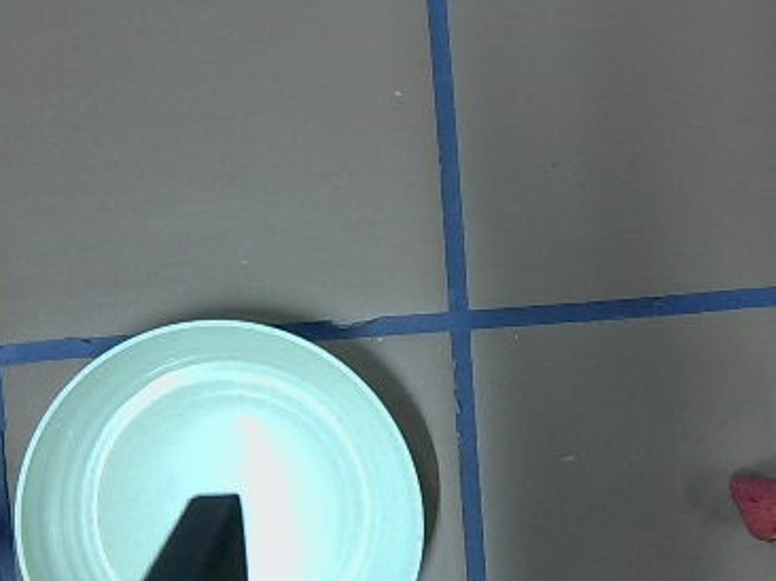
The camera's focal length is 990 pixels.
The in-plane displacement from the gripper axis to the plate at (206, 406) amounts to 15.0 centimeters to the left and 9.5 centimeters down.
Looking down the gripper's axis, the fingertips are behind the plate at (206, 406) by 32.0 centimeters.
